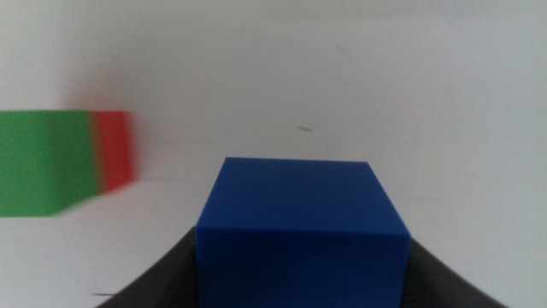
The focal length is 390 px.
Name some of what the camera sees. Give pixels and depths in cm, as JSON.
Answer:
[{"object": "blue cube", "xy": [301, 231], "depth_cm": 10.3}, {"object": "green cube", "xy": [43, 162], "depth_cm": 17.1}]

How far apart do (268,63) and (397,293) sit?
19.7cm

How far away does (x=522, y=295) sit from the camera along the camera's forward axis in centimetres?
28.5

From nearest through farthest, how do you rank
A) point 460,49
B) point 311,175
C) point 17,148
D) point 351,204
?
point 351,204
point 311,175
point 17,148
point 460,49

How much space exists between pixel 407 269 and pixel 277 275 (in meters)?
0.033

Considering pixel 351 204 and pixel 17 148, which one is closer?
pixel 351 204

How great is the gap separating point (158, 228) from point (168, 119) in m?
0.081

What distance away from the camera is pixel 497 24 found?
0.855ft

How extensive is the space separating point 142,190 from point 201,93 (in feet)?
0.272

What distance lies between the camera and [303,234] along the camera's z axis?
10.3 centimetres

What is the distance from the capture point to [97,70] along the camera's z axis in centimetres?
27.2

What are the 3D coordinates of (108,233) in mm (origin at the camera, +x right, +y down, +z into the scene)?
(-122, 60, 288)

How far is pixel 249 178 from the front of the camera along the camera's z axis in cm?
14.3

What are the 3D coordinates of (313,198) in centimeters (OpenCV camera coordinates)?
(1.3, 1.5, 12.5)

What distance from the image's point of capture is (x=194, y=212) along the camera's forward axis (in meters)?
0.284

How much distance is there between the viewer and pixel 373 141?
0.274 m

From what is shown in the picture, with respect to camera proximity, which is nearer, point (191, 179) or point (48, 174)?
point (48, 174)

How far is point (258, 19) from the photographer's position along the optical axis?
0.265 metres
